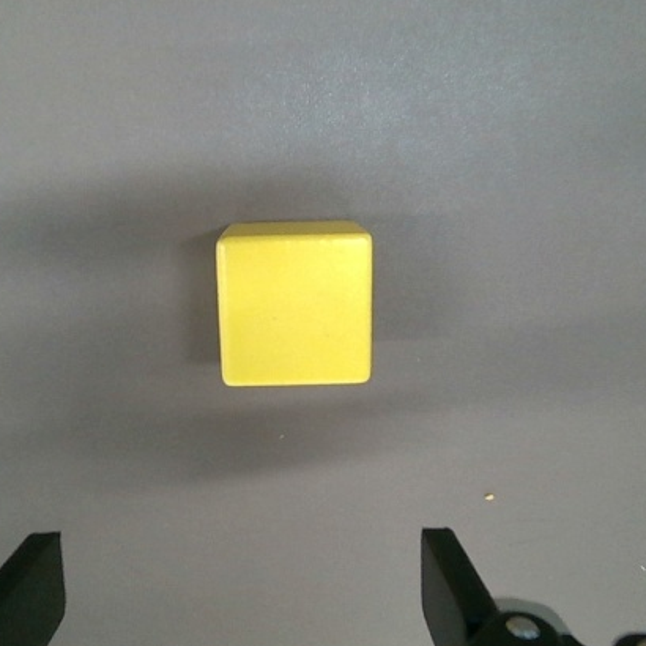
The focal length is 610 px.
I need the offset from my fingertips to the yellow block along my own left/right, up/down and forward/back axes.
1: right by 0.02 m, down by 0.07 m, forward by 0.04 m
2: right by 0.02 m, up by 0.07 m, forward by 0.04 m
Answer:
2
